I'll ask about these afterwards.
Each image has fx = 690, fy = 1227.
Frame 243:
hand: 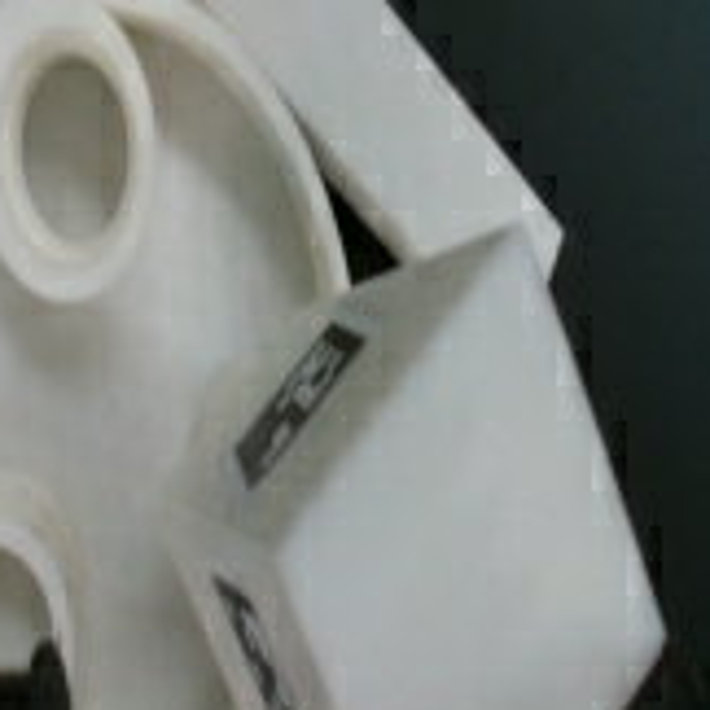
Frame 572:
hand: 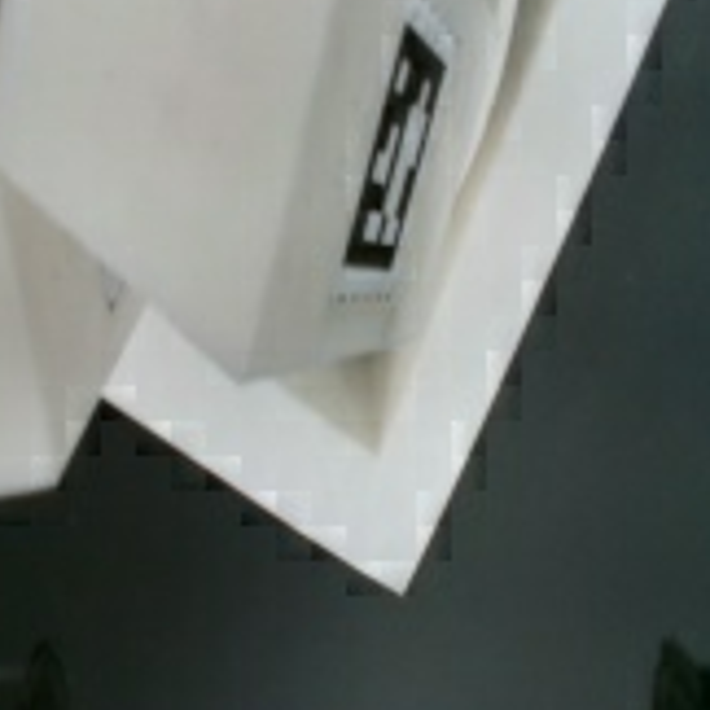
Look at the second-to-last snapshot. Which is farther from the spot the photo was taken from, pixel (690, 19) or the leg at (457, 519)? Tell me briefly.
The farther one is pixel (690, 19).
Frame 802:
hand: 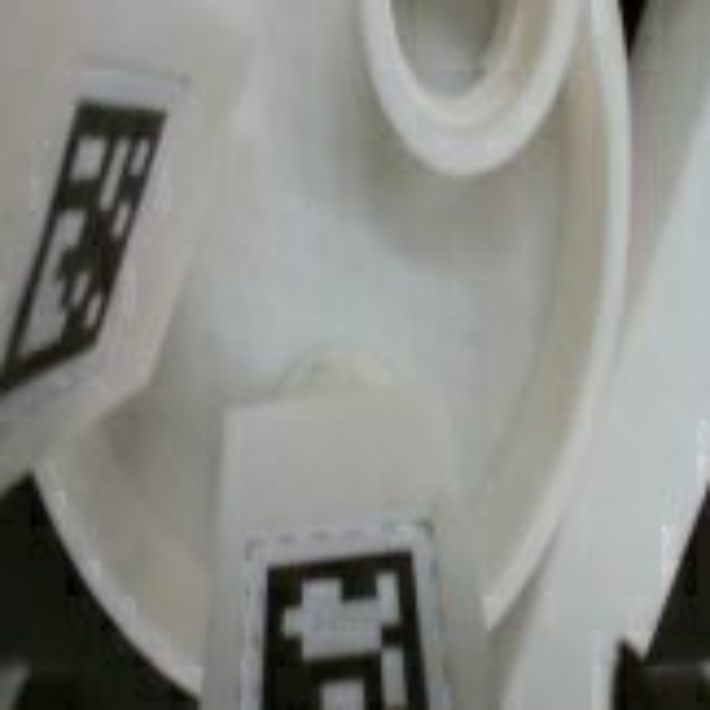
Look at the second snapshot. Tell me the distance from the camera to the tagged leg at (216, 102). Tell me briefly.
It's about 76 mm away.
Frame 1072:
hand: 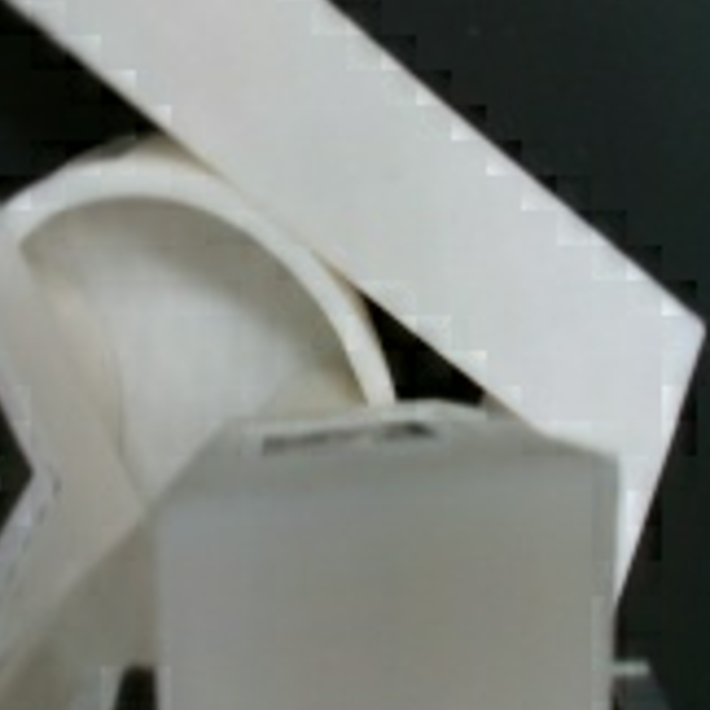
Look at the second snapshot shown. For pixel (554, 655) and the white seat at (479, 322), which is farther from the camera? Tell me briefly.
Farther: pixel (554, 655)
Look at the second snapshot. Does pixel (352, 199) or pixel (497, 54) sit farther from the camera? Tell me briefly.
I think pixel (497, 54).
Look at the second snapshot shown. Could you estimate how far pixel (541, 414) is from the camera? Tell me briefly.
208 mm.
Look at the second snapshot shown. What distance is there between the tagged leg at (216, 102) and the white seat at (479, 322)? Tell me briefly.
Straight line: 100 mm.
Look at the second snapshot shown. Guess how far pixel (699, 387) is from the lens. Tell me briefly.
About 210 mm.
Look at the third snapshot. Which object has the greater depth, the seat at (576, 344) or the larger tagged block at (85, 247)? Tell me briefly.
The seat is further.
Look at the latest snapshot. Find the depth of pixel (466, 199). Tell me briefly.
Somewhere near 109 mm.
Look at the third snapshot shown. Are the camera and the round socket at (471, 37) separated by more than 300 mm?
nope
